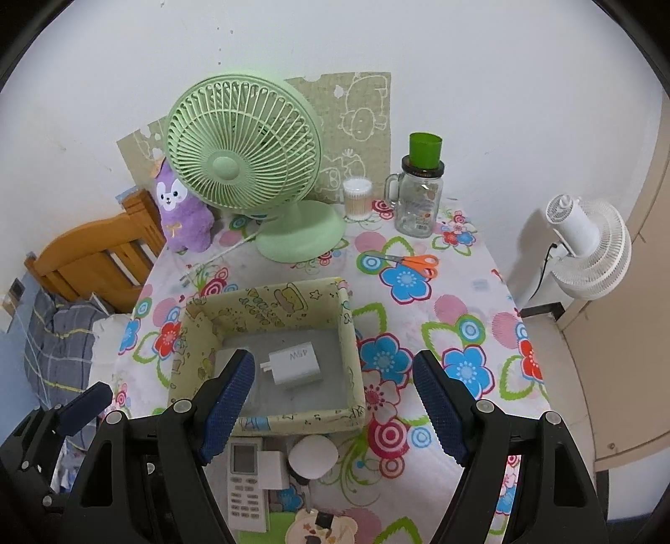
Find the real distance, not the image one, between the small white block at (274,469) and the purple plush at (182,205). Tell me briefly.
Answer: Just about 47.0 centimetres.
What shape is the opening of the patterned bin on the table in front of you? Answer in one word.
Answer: Rectangular
The green desk fan at (247,159) or the small white block at (274,469): which one is farther away from the camera? Tell me briefly.
Answer: Looks like the green desk fan.
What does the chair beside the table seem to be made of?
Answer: Wood
Checking: how far is the white charger at (298,363) from my camera right now? Tell me briefly.
Answer: Depth: 29.1 centimetres.
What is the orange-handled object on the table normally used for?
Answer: Cutting things
